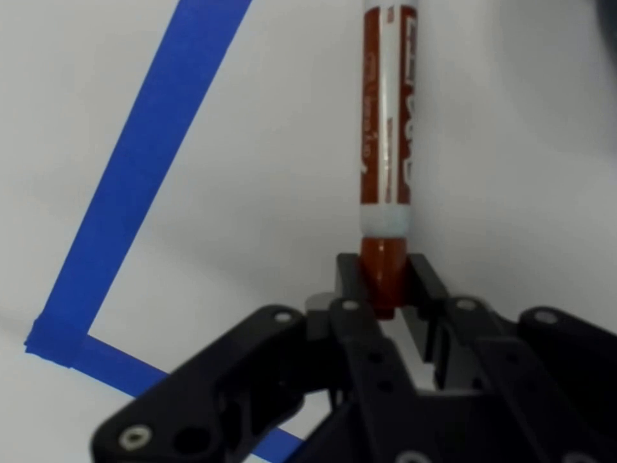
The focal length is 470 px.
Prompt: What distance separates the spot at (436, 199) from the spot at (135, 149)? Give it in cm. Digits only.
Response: 12.8

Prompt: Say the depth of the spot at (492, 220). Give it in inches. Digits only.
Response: 7.9

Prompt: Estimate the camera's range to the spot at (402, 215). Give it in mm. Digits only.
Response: 163

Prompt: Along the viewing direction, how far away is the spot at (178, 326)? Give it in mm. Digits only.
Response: 228

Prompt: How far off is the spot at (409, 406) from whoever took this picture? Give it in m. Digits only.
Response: 0.083

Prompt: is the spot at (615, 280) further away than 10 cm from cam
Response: Yes

